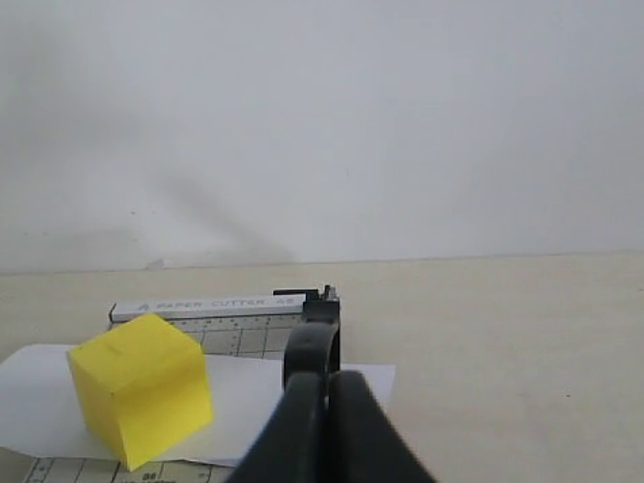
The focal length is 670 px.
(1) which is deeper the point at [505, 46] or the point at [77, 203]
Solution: the point at [77, 203]
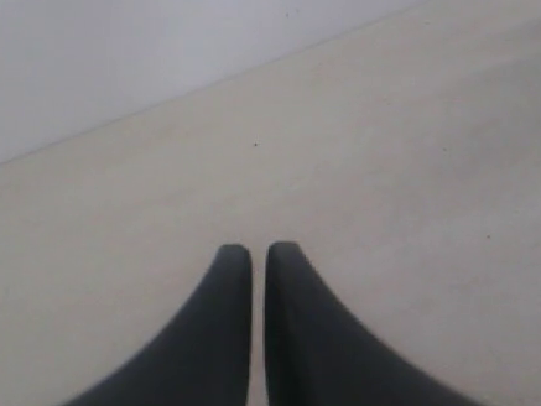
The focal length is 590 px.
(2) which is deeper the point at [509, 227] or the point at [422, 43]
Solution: the point at [422, 43]
